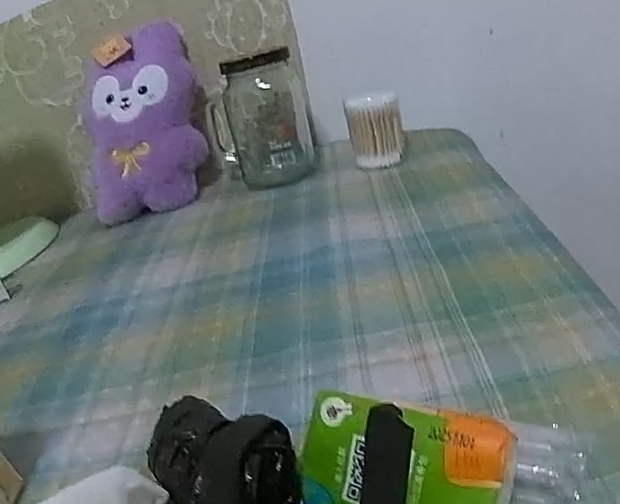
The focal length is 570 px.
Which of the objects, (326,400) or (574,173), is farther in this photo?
(574,173)

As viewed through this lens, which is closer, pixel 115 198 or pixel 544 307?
pixel 544 307

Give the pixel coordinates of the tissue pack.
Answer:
[408,487]

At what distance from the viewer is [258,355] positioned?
12.47 inches

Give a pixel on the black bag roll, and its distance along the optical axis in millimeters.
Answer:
(229,473), 177 millimeters

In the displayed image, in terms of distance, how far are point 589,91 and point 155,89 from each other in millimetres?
524

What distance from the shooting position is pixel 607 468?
0.616 feet

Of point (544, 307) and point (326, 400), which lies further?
point (544, 307)

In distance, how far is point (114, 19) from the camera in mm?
623

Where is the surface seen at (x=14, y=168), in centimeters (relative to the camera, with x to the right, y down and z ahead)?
(-40.3, -12.9, 69.4)

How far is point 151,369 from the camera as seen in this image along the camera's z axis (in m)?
0.33

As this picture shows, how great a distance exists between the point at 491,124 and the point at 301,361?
1.615 ft

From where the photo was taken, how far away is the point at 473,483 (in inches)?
6.10

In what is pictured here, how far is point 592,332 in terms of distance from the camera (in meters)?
0.27

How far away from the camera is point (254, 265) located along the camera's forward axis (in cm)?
42.6

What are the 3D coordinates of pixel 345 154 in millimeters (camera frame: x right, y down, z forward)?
(38, -112, 642)

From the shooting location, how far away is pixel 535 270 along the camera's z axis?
0.34 meters

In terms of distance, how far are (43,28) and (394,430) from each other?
0.67 m

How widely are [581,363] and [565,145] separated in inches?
20.46
